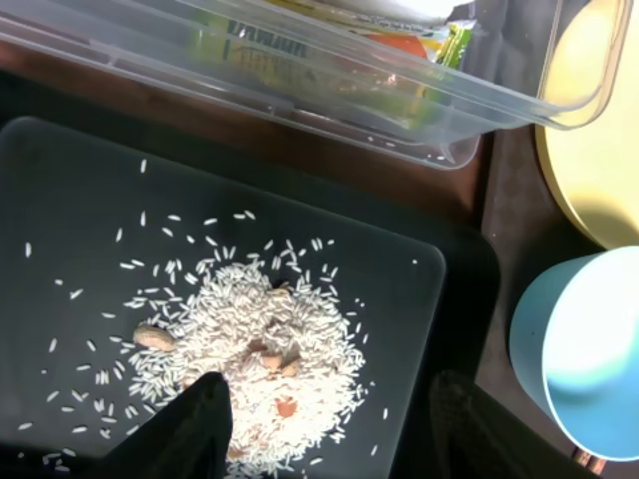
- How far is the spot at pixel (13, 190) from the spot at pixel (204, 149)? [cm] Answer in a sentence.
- The 3D distance between the spot at pixel (13, 190) and the spot at pixel (204, 149) comes to 9.4cm.
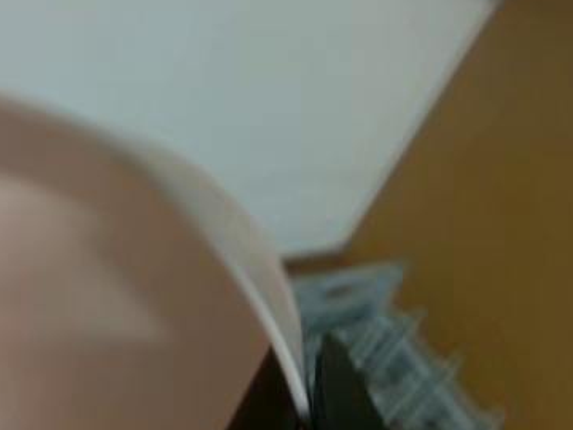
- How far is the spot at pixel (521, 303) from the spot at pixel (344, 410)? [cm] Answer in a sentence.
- The 3D distance between the spot at pixel (521, 303) and the spot at pixel (344, 410) comes to 50.3cm.
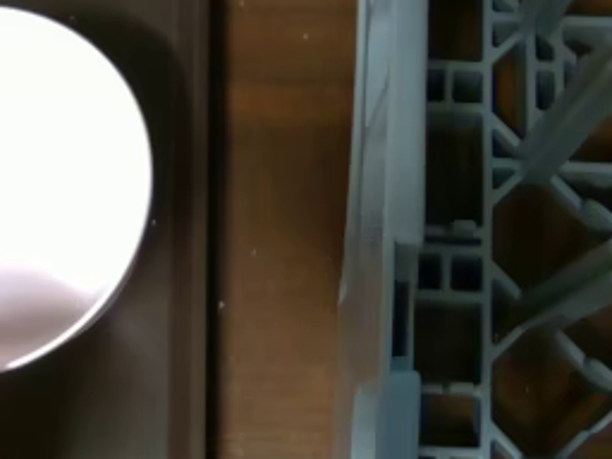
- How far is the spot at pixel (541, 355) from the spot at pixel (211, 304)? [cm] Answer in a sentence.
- The 3D distance between the spot at pixel (541, 355) and the spot at pixel (211, 304) comes to 11.4cm.
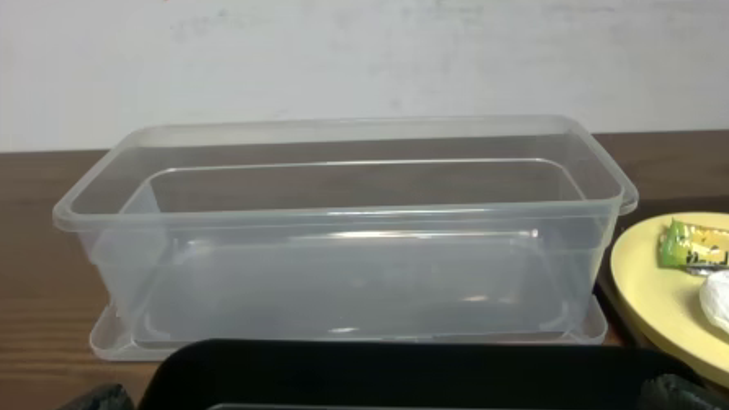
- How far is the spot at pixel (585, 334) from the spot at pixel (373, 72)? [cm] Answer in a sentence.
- The 3D distance between the spot at pixel (585, 334) and the spot at pixel (373, 72) comes to 35.6cm.
